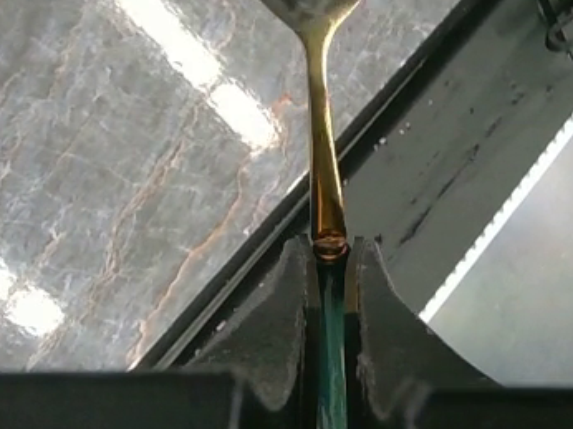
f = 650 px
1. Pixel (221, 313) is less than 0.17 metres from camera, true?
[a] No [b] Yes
a
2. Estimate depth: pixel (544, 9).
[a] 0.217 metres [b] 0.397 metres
b
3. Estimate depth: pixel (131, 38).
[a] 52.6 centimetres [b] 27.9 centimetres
b
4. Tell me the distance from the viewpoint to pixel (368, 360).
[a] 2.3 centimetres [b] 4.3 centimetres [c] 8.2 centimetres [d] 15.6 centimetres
c
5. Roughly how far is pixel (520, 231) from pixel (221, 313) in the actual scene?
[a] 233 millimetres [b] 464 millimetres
a
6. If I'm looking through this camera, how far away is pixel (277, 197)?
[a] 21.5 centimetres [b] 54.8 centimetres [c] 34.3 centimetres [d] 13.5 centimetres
c
